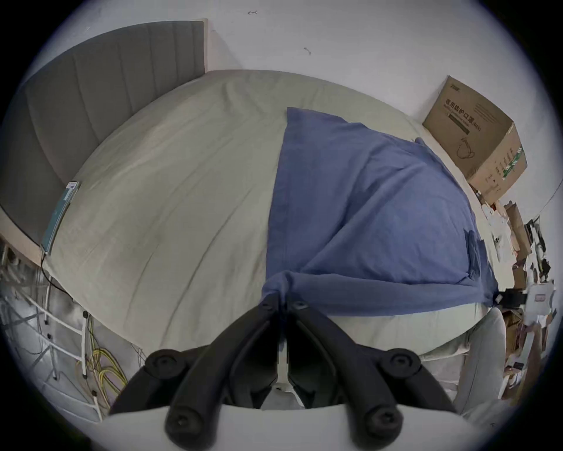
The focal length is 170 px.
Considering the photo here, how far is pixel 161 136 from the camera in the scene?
247 millimetres

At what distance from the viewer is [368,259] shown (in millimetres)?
174

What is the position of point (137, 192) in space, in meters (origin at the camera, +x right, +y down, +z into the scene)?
(-0.210, -0.049, 0.180)

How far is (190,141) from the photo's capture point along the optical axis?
0.242 m

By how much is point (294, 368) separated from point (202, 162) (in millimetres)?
263

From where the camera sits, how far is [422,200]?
0.770ft

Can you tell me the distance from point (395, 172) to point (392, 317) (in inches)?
10.17

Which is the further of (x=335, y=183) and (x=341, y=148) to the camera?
(x=341, y=148)

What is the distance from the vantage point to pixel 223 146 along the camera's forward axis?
9.52 inches

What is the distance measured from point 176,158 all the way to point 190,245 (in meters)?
0.159

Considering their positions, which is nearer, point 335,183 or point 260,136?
point 335,183

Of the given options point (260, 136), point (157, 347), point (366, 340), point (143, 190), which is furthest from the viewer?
point (260, 136)

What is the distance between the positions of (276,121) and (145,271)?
1.131 ft

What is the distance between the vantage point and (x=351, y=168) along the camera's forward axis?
0.815 feet

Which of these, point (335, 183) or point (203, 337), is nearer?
point (203, 337)

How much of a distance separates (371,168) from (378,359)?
0.946 feet

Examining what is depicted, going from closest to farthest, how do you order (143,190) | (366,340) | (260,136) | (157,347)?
1. (157,347)
2. (366,340)
3. (143,190)
4. (260,136)

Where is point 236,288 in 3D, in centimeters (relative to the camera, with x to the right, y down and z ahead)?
(-4.3, 5.8, 14.6)

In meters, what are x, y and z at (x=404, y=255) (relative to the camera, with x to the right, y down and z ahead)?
(0.164, 0.039, 0.181)

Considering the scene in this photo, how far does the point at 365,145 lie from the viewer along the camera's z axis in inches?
11.47

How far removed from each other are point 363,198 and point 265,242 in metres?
0.155

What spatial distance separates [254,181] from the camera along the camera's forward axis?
0.211 metres

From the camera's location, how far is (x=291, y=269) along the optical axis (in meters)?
0.162
